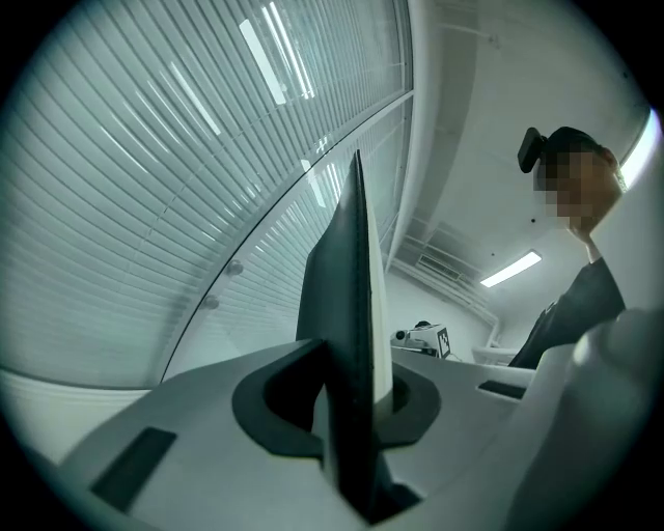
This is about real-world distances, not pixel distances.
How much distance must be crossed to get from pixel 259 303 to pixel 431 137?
2.482 metres

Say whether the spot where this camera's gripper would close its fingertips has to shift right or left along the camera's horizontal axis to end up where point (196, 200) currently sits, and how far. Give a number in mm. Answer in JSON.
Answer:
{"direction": "left", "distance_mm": 266}

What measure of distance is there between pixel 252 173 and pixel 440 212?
3.267m

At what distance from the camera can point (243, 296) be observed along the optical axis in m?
0.494

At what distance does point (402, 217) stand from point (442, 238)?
1812mm

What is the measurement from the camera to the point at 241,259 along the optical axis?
1.320 feet

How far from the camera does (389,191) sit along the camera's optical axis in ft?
3.933

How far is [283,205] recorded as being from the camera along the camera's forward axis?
425 mm

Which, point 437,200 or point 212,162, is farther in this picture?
point 437,200

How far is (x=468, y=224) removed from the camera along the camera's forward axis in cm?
231.8

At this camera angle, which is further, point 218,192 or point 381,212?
point 381,212

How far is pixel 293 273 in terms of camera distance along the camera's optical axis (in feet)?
2.227

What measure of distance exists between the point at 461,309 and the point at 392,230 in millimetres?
3496

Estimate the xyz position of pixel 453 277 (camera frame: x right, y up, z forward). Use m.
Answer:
(2.762, -0.284, 3.028)

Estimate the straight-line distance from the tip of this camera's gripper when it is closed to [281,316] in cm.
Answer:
77.1

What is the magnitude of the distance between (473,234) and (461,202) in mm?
793

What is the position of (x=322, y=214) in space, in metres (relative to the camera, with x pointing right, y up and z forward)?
(-0.041, 0.208, 0.620)

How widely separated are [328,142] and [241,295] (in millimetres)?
577

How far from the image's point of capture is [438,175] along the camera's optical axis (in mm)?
2000

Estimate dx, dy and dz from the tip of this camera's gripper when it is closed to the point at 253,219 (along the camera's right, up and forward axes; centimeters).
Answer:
(-21.0, 17.1, 26.0)

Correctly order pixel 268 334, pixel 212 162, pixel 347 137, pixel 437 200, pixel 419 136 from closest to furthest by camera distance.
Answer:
pixel 212 162, pixel 347 137, pixel 268 334, pixel 419 136, pixel 437 200

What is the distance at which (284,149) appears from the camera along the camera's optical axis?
1.077 ft

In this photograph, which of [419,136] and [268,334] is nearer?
[268,334]

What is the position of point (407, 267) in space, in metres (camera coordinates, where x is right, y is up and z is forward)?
(1.789, -0.050, 3.521)

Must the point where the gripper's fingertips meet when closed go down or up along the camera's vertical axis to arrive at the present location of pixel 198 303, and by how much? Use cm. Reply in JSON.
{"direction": "down", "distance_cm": 4.9}

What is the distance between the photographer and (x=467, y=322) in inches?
131.38

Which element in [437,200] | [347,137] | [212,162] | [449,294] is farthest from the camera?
[449,294]
